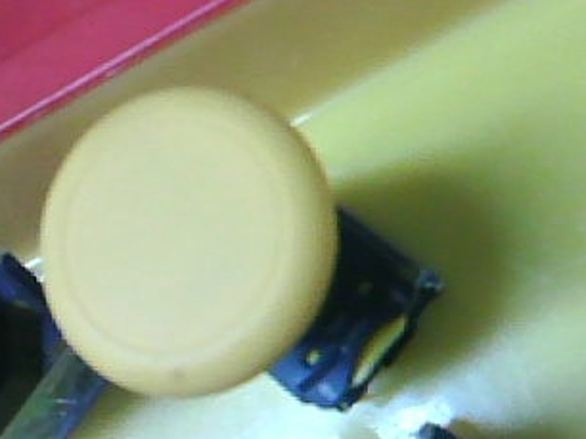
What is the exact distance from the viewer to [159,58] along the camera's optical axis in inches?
7.00

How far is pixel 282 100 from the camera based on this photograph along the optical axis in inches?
7.77

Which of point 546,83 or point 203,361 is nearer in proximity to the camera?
point 203,361

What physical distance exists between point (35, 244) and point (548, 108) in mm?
113

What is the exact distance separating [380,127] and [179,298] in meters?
0.090

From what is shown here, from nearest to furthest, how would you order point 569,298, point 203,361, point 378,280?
point 203,361, point 378,280, point 569,298

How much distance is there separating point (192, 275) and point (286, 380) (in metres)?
0.040

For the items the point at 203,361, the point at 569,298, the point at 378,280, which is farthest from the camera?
the point at 569,298

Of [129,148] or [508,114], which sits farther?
[508,114]

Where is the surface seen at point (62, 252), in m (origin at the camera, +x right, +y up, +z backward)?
(-0.029, -0.004, -0.119)

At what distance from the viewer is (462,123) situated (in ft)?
0.615

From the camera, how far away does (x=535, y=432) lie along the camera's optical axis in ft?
0.566

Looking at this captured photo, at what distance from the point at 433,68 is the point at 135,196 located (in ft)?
0.303

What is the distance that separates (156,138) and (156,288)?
19 mm

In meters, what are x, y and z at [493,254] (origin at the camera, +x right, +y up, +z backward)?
(0.039, -0.007, -0.181)

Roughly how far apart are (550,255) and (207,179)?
87mm

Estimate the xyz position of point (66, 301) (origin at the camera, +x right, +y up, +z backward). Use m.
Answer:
(-0.028, -0.010, -0.118)

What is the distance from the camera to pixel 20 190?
196 millimetres

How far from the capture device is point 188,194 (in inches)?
4.53

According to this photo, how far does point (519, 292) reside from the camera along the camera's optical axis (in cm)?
17.8

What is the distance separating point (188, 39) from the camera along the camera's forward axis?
0.577 feet

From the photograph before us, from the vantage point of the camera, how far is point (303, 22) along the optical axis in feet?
0.594

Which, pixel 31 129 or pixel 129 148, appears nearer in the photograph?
pixel 129 148
